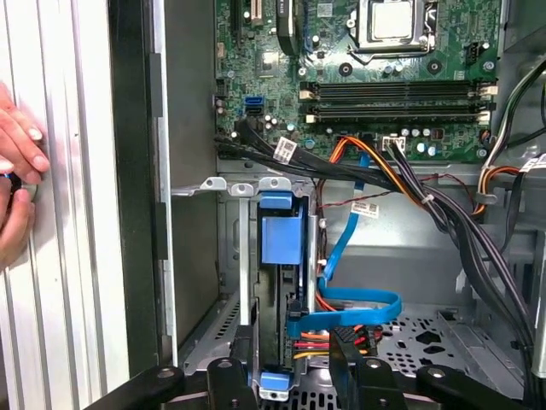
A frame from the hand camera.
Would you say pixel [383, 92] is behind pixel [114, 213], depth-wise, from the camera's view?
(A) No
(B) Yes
A
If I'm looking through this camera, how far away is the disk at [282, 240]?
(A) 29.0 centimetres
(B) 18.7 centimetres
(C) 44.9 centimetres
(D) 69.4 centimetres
B
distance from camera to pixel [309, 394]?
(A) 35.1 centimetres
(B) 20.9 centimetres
B
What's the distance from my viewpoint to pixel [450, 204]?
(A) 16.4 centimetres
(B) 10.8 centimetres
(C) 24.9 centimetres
C
